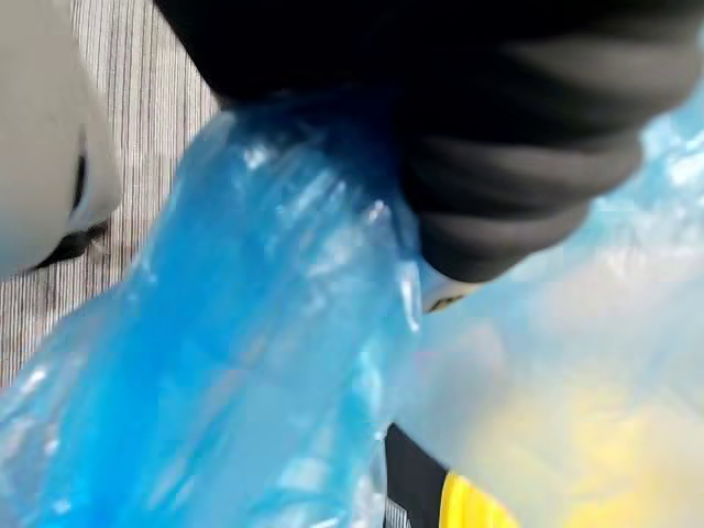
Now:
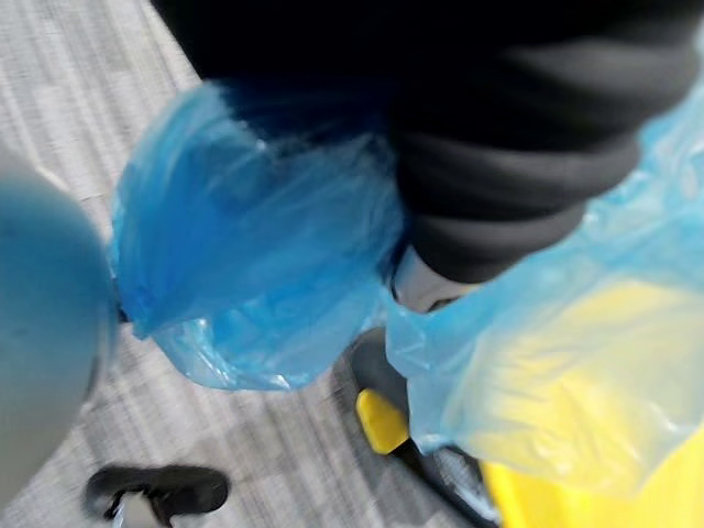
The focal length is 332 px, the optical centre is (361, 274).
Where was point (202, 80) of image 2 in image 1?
on the gripper
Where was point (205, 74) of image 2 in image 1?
on the gripper
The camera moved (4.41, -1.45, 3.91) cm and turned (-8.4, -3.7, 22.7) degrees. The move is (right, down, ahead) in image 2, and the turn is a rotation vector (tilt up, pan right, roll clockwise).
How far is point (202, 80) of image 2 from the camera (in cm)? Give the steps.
In image 1: it moves with the camera, so can't triangulate
Estimated depth ~ 7.0 cm
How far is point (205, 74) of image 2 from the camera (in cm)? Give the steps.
In image 1: it moves with the camera, so can't triangulate
Estimated depth ~ 6.8 cm
